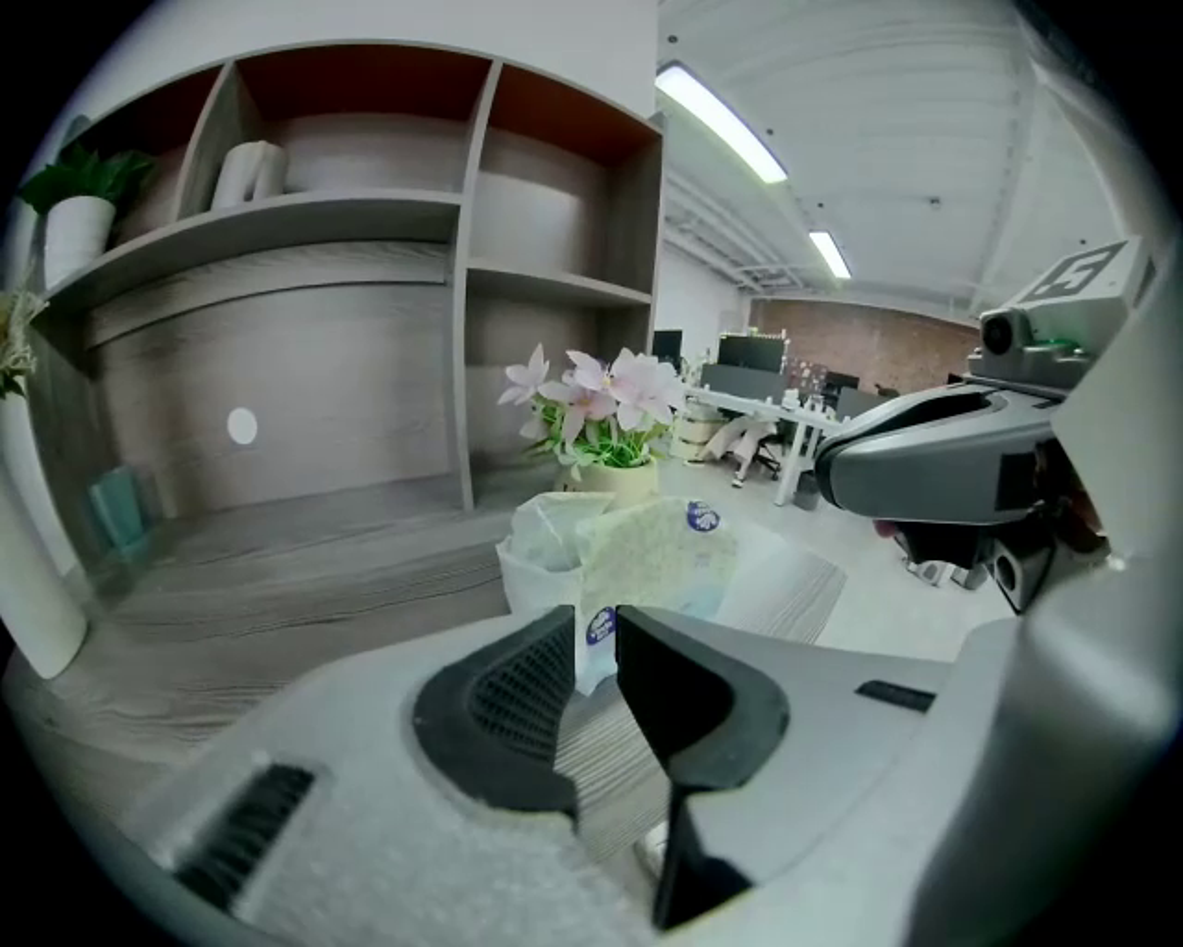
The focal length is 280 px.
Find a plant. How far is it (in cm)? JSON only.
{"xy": [601, 415], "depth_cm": 22.0}
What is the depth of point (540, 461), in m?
0.48
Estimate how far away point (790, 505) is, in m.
2.00
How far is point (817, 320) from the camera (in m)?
3.41
